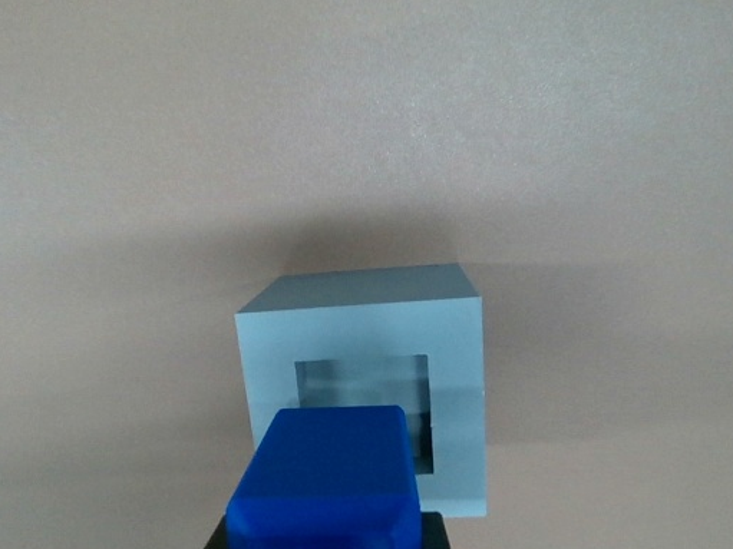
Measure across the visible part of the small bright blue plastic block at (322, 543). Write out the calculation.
Actual size ≈ 4.5 cm
Edge pixels: (229, 545), (421, 541)
Apparent size = √((421 - 229)² + (545 - 541)²) = 192 px
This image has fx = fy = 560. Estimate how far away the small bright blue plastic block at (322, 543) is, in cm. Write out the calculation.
Distance = focal length · actual size / apparent size = 560 · 4.5 / 192 = 13.1 cm
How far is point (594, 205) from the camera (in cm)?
26.4
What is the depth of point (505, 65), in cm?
24.9
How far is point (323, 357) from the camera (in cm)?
20.8
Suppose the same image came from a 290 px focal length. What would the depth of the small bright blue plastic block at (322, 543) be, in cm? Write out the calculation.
Distance = focal length · actual size / apparent size = 290 · 4.5 / 192 = 6.8 cm
